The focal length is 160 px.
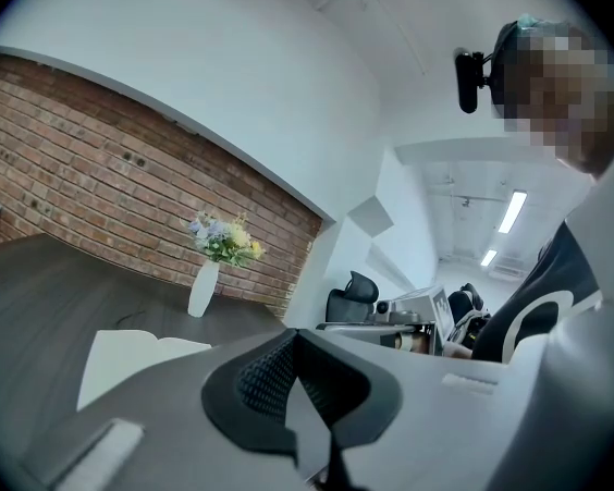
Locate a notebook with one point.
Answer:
(124, 364)

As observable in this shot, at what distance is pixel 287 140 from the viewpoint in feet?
2.469

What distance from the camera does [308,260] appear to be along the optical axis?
1132mm

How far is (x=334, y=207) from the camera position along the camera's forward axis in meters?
1.041

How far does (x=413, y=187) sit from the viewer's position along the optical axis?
209.9cm

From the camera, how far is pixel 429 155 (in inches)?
38.83

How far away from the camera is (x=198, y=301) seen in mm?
472

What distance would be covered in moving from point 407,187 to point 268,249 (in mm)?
2020

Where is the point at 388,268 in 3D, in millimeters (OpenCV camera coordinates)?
(1077, 294, 2059)

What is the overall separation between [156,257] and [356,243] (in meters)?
1.185

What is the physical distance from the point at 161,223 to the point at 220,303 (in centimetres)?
44.5

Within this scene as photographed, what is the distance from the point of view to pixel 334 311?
87.8 cm

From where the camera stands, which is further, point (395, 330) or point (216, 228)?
point (216, 228)

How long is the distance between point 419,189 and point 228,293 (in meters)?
2.939

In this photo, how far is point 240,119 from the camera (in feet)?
1.908

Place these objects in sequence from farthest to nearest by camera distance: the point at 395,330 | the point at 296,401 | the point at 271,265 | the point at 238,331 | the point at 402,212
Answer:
the point at 402,212, the point at 271,265, the point at 238,331, the point at 296,401, the point at 395,330

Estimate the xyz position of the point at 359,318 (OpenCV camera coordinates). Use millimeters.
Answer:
(367, 496, 1043)

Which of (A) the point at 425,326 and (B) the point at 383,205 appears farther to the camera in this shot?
(B) the point at 383,205
